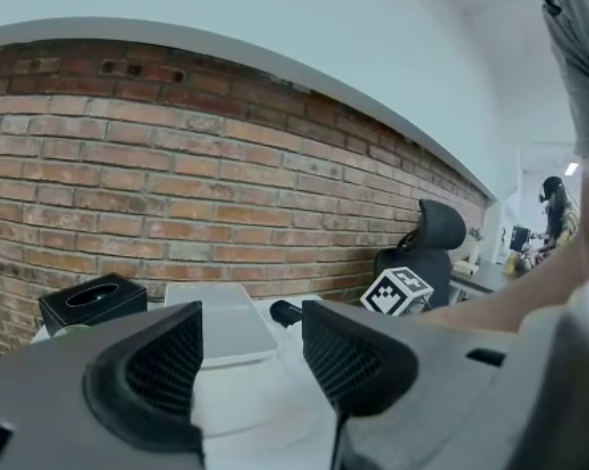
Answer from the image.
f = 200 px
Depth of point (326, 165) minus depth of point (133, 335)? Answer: around 59.5 cm
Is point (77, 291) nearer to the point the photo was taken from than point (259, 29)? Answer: yes
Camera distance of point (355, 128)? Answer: around 67.4 cm
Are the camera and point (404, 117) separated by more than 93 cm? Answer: no
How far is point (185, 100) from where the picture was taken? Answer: around 37.8 cm
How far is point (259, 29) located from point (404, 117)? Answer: around 54.6 cm
